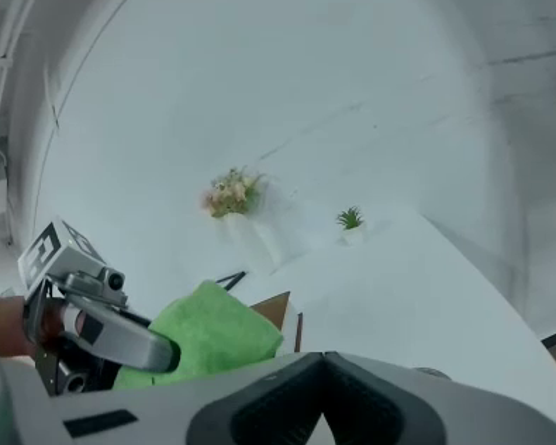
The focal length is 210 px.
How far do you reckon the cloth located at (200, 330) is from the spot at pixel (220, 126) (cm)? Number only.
64

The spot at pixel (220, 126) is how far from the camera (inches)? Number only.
25

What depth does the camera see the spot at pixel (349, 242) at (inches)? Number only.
19

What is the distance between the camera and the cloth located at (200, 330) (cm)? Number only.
14

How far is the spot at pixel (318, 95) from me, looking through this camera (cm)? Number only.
51

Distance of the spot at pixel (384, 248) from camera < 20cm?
Nope.

